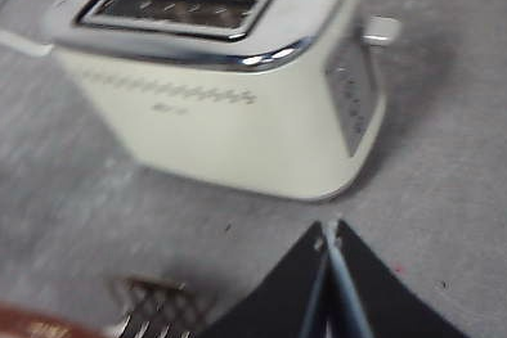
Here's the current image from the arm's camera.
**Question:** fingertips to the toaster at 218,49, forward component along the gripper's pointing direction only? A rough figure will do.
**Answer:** 27 centimetres.

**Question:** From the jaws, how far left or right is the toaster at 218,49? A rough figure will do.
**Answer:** 7 centimetres to the left.

